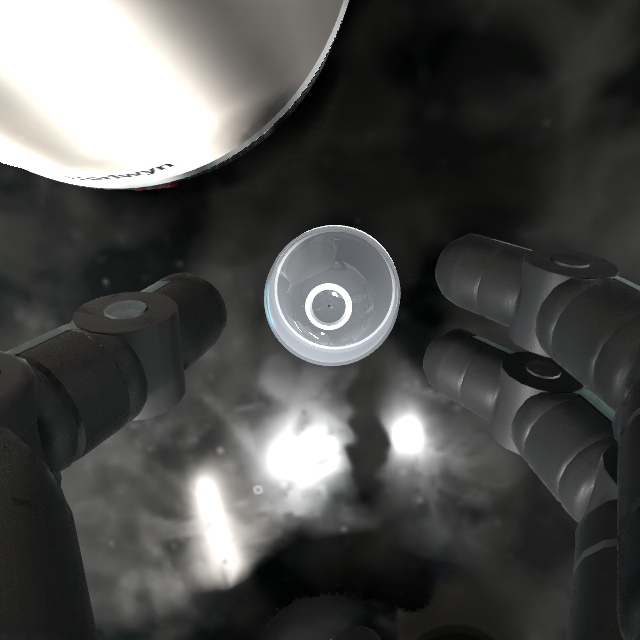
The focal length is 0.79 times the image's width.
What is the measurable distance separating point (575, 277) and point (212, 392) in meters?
0.14

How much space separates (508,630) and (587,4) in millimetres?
243

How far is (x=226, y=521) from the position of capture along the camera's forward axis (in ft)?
0.71

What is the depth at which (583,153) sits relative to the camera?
0.18 m

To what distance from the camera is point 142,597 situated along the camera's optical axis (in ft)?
0.74

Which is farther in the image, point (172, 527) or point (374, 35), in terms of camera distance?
point (172, 527)

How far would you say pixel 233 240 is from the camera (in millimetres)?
197

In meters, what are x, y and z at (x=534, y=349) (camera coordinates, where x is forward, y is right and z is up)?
(0.125, 0.052, -0.007)

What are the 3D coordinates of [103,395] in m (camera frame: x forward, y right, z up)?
(0.105, -0.045, -0.016)

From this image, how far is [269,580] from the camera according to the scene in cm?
21.9

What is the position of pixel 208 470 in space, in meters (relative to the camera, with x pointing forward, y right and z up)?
(0.213, -0.046, -0.063)

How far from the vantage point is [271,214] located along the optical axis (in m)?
0.20

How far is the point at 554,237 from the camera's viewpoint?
18.9cm

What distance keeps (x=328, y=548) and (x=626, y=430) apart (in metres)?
0.16

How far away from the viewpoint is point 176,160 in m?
0.15

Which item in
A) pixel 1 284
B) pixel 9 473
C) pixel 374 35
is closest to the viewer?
pixel 9 473

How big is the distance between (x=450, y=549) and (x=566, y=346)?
13.7 centimetres

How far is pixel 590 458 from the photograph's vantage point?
0.11 metres

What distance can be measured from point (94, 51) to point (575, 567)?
0.12 m

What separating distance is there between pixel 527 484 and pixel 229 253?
150 millimetres

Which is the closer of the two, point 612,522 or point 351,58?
point 612,522

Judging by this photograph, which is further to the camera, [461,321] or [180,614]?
[180,614]

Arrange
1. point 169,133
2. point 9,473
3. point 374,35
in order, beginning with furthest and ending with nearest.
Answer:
point 374,35 → point 169,133 → point 9,473
